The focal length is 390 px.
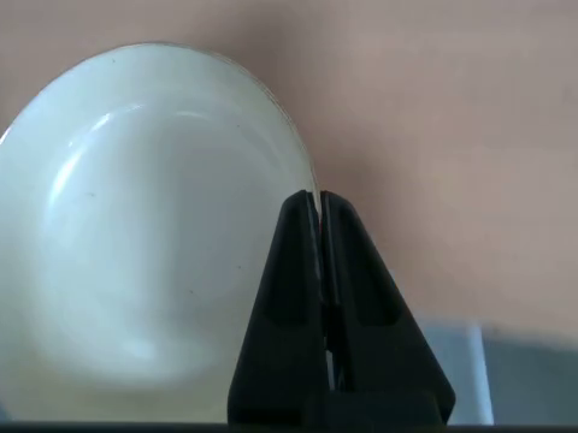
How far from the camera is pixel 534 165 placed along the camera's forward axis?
190 mm

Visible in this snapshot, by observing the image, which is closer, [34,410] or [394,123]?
[34,410]

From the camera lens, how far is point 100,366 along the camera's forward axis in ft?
0.539

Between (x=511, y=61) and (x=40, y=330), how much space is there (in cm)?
26.2

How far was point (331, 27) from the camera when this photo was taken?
9.22 inches

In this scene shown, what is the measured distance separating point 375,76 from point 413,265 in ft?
0.351

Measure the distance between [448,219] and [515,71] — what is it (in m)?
0.091

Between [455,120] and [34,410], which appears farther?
[455,120]

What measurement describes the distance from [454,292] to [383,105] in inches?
4.08

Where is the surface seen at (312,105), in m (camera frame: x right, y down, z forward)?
(0.013, -0.062, 0.220)

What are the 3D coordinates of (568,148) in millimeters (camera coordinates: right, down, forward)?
(135, -33, 190)

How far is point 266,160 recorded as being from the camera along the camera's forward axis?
15.5 centimetres

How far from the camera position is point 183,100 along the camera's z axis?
0.163 metres

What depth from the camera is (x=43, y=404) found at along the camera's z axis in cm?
15.0

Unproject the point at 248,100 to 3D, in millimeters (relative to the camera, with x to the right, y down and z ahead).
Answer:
(-15, -44, 150)

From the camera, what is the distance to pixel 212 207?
16.3 centimetres

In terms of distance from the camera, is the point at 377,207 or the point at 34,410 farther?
the point at 377,207

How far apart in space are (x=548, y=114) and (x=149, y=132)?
0.630 ft

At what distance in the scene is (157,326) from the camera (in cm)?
16.6

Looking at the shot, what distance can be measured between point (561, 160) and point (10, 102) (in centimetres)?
32.7

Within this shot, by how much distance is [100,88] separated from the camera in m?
0.164
